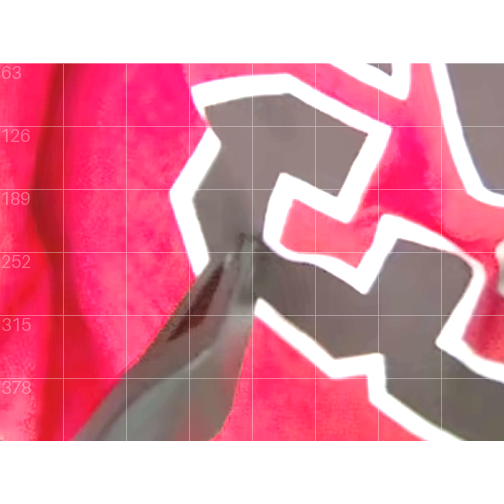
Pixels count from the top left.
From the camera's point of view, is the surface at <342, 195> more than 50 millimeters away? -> yep
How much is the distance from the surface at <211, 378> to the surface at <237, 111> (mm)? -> ~43 millimeters
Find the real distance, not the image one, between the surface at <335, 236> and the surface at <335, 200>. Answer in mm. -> ~6 millimeters
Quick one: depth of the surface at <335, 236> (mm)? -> ~101 millimeters
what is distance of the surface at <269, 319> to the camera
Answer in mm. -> ~112 millimeters
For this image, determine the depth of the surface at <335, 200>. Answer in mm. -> ~99 millimeters
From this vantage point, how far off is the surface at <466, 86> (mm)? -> ~80 millimeters
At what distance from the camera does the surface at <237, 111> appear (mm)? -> ~102 millimeters
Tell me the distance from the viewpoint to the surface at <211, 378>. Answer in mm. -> ~86 millimeters
